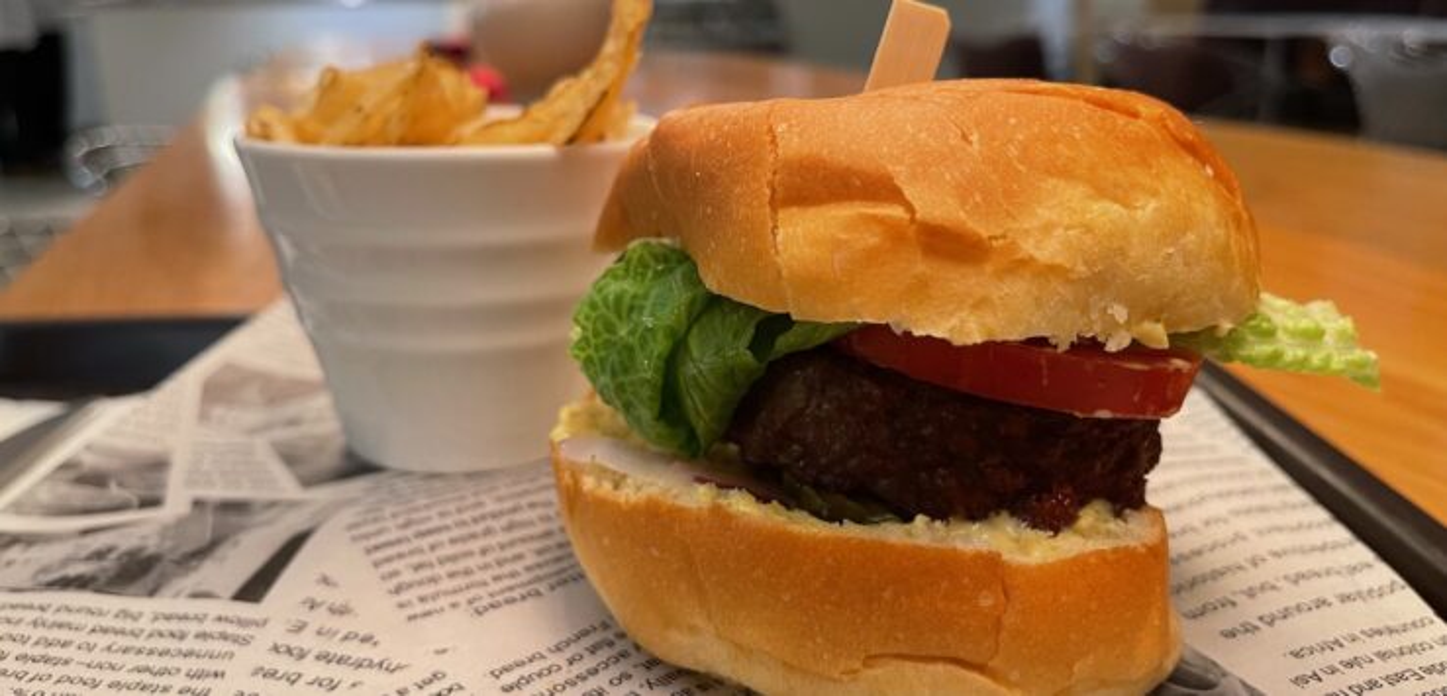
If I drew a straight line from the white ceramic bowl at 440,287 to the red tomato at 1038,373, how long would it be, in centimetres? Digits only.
15.7
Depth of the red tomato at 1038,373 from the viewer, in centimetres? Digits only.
30.8
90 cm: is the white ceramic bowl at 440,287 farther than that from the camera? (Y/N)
N
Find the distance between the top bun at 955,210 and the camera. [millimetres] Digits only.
298
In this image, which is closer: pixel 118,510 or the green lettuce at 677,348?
green lettuce at 677,348
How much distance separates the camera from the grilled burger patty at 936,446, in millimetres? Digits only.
319
